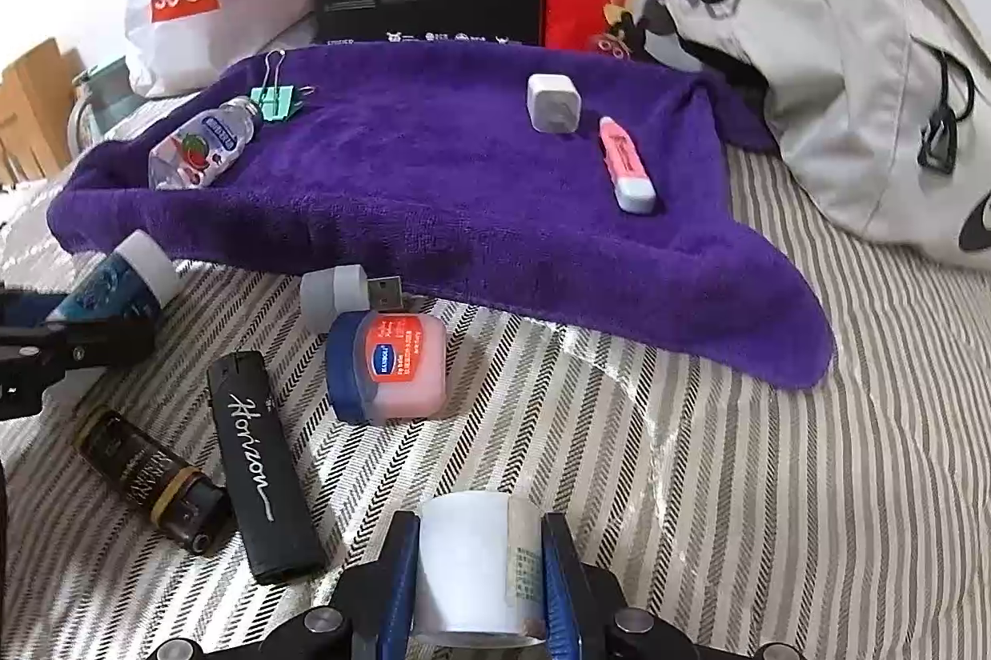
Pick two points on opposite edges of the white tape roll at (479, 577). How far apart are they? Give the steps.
True span ≈ 2.6 cm
Edges: (417, 569), (542, 569)
Span in pixels = 542 − 417 = 125 px
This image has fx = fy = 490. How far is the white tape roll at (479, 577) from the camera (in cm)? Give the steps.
Depth = focal length × true span ÷ span in pixels = 490 × 2.6 ÷ 125 = 10.2 cm
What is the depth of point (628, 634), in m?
0.073
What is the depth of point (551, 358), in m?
0.160
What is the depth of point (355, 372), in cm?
13.7
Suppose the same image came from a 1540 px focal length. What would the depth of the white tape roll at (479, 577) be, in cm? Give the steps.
Depth = focal length × true span ÷ span in pixels = 1540 × 2.6 ÷ 125 = 32.0 cm
